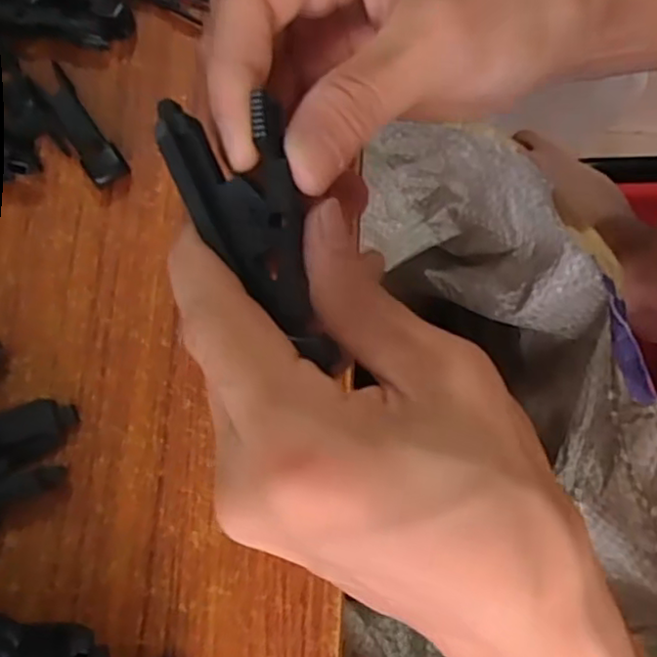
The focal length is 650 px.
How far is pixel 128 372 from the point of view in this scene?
0.229 metres

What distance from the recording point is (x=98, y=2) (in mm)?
246

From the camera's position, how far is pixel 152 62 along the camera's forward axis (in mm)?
254

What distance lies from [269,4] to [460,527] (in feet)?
0.420

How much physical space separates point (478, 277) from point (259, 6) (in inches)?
9.23

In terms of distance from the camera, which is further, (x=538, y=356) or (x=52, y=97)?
(x=538, y=356)

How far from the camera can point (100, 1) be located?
9.69 inches

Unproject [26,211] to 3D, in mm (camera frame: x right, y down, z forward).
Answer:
(-112, -43, 240)

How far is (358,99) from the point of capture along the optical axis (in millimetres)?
157

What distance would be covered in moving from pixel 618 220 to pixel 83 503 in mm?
343

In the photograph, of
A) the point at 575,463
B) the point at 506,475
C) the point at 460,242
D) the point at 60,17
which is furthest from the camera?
the point at 460,242

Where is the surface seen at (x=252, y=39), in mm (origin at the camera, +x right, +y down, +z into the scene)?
(-18, -69, 155)

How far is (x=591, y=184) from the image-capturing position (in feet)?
1.386

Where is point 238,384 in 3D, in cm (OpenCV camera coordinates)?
(-1.8, 1.1, 13.2)

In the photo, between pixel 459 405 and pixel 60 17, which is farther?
pixel 60 17

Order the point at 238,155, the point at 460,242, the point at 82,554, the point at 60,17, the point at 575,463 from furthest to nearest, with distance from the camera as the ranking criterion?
the point at 460,242, the point at 575,463, the point at 60,17, the point at 82,554, the point at 238,155

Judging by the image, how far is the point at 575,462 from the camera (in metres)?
0.270

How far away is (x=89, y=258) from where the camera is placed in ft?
0.778

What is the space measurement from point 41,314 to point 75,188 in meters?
0.049

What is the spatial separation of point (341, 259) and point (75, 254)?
126 millimetres

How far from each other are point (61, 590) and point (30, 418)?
5.7 centimetres

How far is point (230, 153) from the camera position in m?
0.156

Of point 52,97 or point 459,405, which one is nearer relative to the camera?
point 459,405
